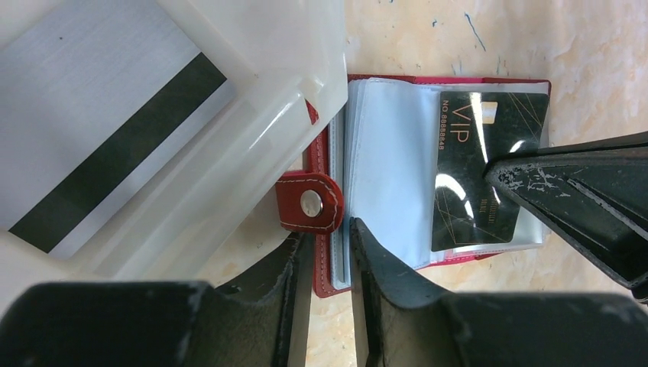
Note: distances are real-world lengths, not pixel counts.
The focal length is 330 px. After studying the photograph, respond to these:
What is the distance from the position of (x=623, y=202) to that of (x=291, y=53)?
16.5 cm

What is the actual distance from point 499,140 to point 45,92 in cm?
19.9

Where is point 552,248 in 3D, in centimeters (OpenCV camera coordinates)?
(16.7, 4.9, 24.5)

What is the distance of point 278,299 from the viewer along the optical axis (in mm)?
75

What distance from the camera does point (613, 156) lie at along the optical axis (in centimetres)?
14.6

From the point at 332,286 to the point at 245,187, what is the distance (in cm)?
8.2

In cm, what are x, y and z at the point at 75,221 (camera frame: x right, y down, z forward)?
(-8.8, 1.3, 11.3)

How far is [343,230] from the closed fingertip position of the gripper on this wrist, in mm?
9

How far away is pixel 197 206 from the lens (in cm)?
9.0

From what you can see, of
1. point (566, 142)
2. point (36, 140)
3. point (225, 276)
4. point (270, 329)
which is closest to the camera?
point (270, 329)

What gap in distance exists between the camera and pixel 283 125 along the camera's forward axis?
98 mm

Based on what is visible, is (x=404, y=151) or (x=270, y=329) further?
(x=404, y=151)

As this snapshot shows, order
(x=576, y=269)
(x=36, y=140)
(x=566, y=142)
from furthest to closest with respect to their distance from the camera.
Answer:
(x=576, y=269)
(x=566, y=142)
(x=36, y=140)

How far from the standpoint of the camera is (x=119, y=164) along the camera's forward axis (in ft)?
0.38

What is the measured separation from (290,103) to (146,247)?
5.5 centimetres

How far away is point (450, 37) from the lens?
0.564ft

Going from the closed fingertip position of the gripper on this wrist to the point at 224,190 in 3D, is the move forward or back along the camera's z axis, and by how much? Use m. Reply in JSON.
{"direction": "back", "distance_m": 0.055}

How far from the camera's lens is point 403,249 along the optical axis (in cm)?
17.2

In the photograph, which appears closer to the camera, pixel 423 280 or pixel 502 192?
pixel 423 280

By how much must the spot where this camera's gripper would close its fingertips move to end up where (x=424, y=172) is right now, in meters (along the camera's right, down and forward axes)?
(0.049, -0.025, 0.020)

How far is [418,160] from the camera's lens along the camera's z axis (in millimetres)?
166

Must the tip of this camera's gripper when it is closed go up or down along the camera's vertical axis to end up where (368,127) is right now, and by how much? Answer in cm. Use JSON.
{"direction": "up", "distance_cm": 4.4}

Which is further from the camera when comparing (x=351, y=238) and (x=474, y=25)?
(x=474, y=25)

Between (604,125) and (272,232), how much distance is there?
10.39 inches

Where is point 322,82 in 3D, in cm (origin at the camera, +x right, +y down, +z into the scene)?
(-0.2, -2.9, 9.4)

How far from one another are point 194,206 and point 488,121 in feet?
0.51

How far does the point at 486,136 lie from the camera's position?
177 millimetres
